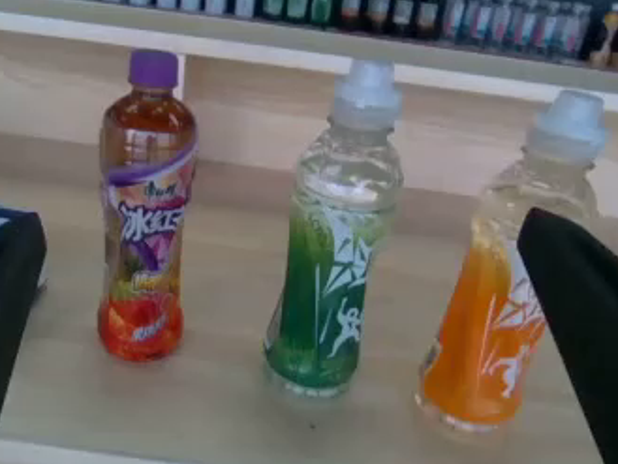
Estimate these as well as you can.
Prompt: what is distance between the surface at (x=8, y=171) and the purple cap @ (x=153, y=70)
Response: Somewhere around 0.434 metres.

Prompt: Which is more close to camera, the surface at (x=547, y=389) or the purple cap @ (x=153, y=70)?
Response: The purple cap @ (x=153, y=70), I think.

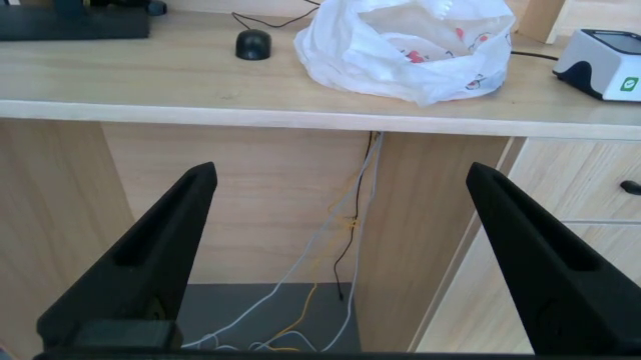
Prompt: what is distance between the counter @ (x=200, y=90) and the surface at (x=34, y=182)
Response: Somewhere around 0.529 metres.

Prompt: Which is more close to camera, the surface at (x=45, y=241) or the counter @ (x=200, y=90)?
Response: The counter @ (x=200, y=90), I think.

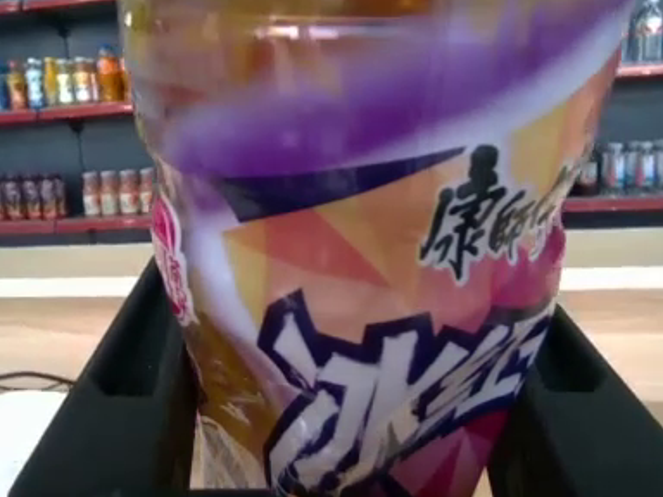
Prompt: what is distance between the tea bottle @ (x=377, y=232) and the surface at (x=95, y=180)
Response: Somewhere around 2.095 metres.

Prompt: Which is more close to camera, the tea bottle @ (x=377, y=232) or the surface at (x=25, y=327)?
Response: The tea bottle @ (x=377, y=232), I think.

